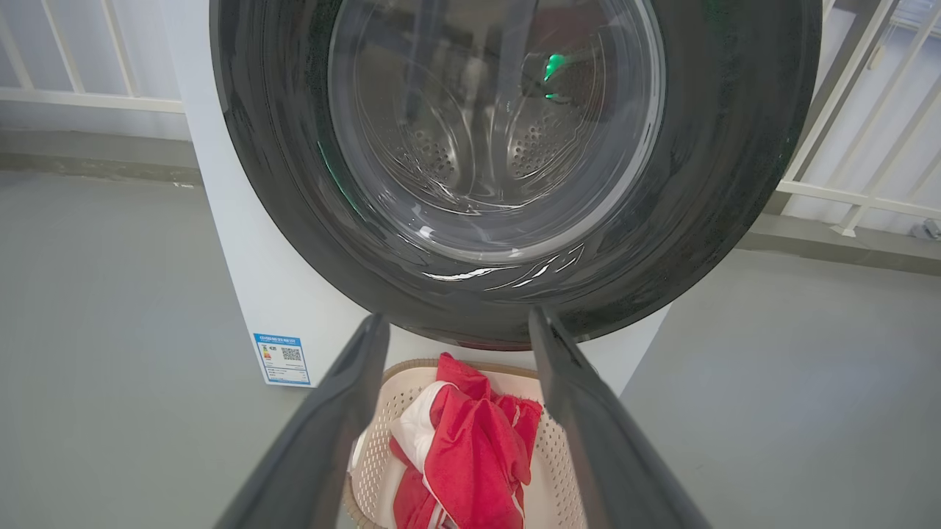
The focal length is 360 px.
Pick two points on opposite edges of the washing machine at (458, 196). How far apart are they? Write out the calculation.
Physical size ≈ 52.7 cm
Opposite edges: (208, 196), (768, 196)
Size in the image = 768 − 208 = 560 px
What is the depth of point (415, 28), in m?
0.311
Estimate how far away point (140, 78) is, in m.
1.000
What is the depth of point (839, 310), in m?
0.953
